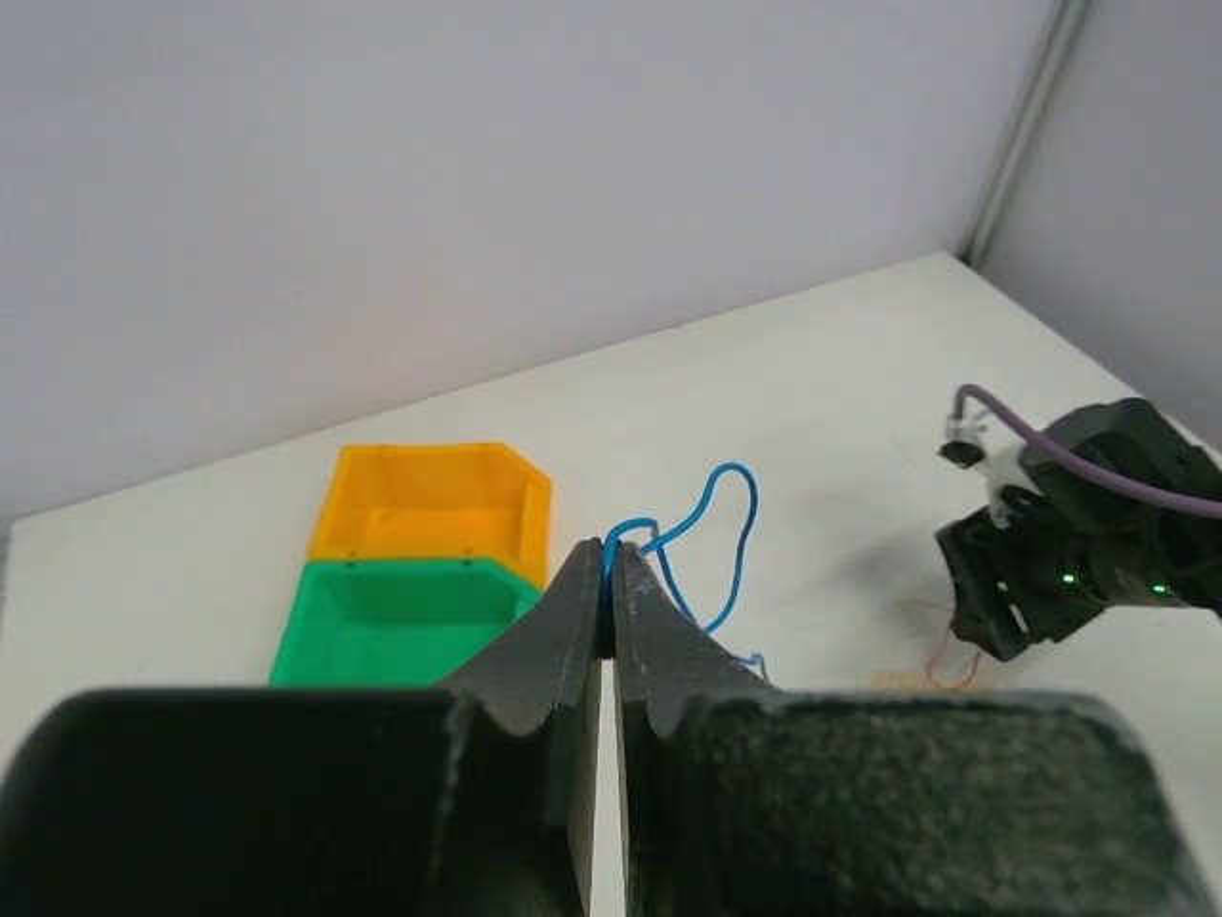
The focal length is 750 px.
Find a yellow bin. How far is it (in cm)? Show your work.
Location: (401, 501)
Edge pixels: (330, 493), (548, 519)
Apparent size = sqrt((548 - 330)^2 + (519 - 493)^2) = 220 px
Actual size ≈ 18.1 cm
Depth = focal length * actual size / apparent size = 750 * 18.1 / 220 = 61.7 cm
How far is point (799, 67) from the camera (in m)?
0.704
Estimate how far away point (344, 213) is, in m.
0.616
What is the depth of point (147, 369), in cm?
63.6
